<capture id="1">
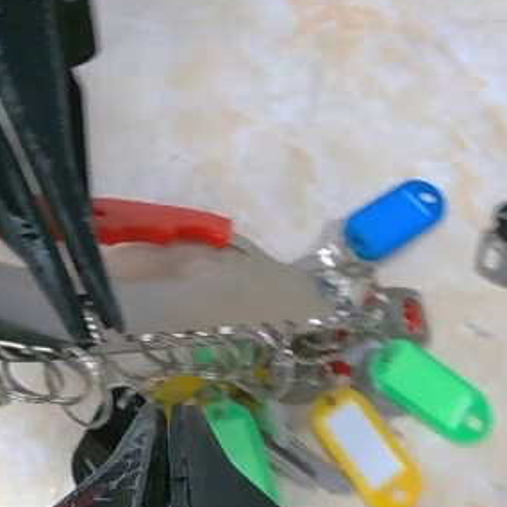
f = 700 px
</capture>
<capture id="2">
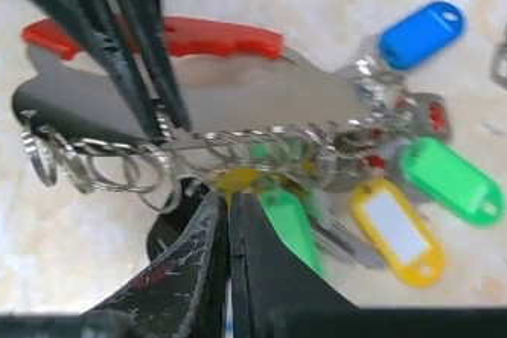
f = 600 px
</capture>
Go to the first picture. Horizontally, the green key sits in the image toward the right.
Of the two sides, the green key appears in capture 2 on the right.
